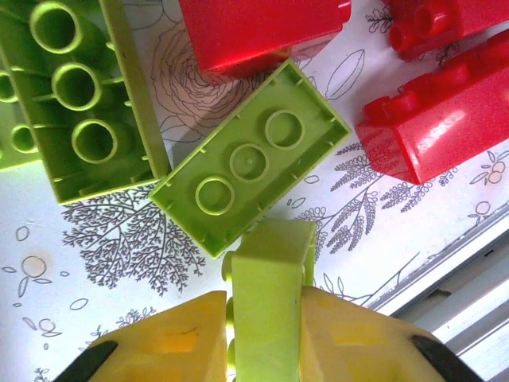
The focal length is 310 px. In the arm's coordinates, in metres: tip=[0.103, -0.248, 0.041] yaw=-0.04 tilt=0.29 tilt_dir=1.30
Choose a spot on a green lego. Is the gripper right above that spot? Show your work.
Green lego: at (267, 266)
Spot straight below the gripper: (263, 304)
Error right in the picture ≈ 0.000 m
Error up in the picture ≈ 0.018 m
Picture right, in the arm's axes = (cos(yaw), sin(yaw)) = (cos(-0.04), sin(-0.04)) = (0.999, -0.040)
Picture up, in the arm's axes = (-sin(yaw), cos(yaw)) = (0.040, 0.999)
Move = error right × picture right + error up × picture up = 0.000 × (0.999, -0.040) + 0.018 × (0.040, 0.999) = (0.001, 0.018) m
Goal = tip + move = (0.103, -0.248) + (0.001, 0.018) = (0.104, -0.230) m
Distance to move = √(0.001² + 0.018²) = 0.018 m
Lined up (within 0.02 m)? 0.018 < 0.02, so yes
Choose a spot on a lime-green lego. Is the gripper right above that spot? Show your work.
Lime-green lego: at (285, 127)
Spot straight below the gripper: (263, 304)
Error right in the picture ≈ 0.009 m
Error up in the picture ≈ 0.053 m
Picture right, in the arm's axes = (cos(yaw), sin(yaw)) = (cos(-0.04), sin(-0.04)) = (0.999, -0.040)
Picture up, in the arm's axes = (-sin(yaw), cos(yaw)) = (0.040, 0.999)
Move = error right × picture right + error up × picture up = 0.009 × (0.999, -0.040) + 0.053 × (0.040, 0.999) = (0.011, 0.053) m
Goal = tip + move = (0.103, -0.248) + (0.011, 0.053) = (0.114, -0.195) m
Distance to move = √(0.011² + 0.053²) = 0.054 m
Lined up (within 0.02 m)? 0.054 ≥ 0.02, so no
